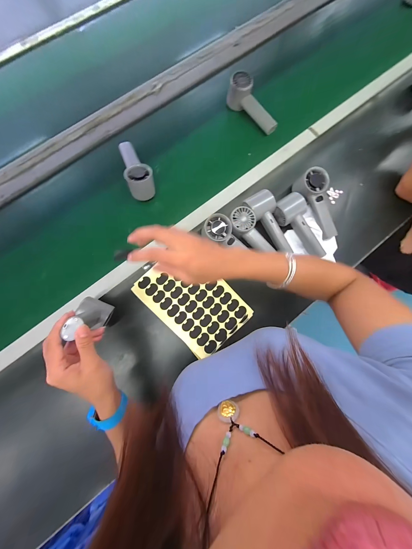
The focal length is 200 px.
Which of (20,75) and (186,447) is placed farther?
(20,75)

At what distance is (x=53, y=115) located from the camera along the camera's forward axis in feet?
2.51

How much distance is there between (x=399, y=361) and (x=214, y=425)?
0.19 meters

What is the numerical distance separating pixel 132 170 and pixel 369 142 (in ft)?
2.01

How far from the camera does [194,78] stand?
550 mm

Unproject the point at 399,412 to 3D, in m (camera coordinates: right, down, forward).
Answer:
(0.148, 0.106, 0.152)

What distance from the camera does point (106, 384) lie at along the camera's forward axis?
28.0 cm

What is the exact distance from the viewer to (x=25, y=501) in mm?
403

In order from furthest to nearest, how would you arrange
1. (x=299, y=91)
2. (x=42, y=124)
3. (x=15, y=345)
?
(x=42, y=124) → (x=299, y=91) → (x=15, y=345)

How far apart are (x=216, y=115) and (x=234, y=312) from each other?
0.52 metres

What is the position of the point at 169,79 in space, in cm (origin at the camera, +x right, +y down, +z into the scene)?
(-10.1, -53.8, 54.7)

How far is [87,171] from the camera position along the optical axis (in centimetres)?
53.6

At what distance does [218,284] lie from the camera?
44.3cm

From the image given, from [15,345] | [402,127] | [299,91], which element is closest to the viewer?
[15,345]

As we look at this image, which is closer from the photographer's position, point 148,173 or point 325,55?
point 148,173

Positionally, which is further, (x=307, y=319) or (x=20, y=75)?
(x=20, y=75)

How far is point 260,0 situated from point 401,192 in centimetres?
101.1

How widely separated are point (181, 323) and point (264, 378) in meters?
0.23

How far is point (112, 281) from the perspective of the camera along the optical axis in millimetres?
450

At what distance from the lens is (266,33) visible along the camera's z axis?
578mm

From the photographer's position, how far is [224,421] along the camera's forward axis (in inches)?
8.13

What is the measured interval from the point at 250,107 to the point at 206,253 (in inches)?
18.40

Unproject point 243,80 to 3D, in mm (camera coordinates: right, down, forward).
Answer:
(89, -468, 479)
